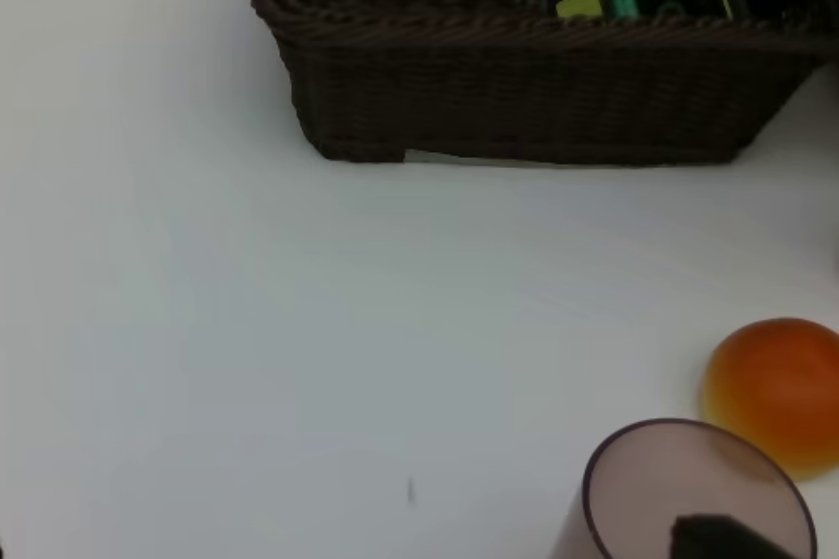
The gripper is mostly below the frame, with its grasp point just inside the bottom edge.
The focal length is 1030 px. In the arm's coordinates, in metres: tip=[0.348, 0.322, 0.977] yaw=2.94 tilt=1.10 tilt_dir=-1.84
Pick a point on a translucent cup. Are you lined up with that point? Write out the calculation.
Translucent cup: pixel (656, 471)
Where the gripper would land if lowered straight down: below the image
Gap right in the image ≈ 0.133 m
Gap up in the image ≈ 0.118 m
Image right, in the arm's axes = (cos(yaw), sin(yaw)) = (cos(2.94), sin(2.94)) = (-0.980, 0.200)
Image up, in the arm's axes = (-sin(yaw), cos(yaw)) = (-0.200, -0.980)
Move = gap right · image right + gap up · image up = 0.133 · (-0.980, 0.200) + 0.118 · (-0.200, -0.980) = (-0.154, -0.089) m
Goal = tip + move = (0.348, 0.322) + (-0.154, -0.089) = (0.194, 0.233) m
Distance to move = √((-0.154)² + (-0.089)²) = 0.178 m
Lined up (within 0.02 m)? 0.178 ≥ 0.02, so no
